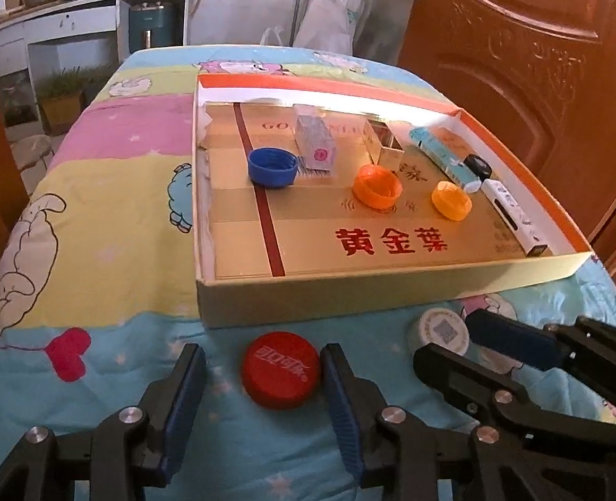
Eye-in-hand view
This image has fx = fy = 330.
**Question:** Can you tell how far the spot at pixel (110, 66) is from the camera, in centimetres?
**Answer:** 131.4

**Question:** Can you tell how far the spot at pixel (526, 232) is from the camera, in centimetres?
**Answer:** 21.8

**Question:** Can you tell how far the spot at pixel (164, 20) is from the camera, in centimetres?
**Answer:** 117.5

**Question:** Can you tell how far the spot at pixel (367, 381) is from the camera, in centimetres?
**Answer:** 9.5

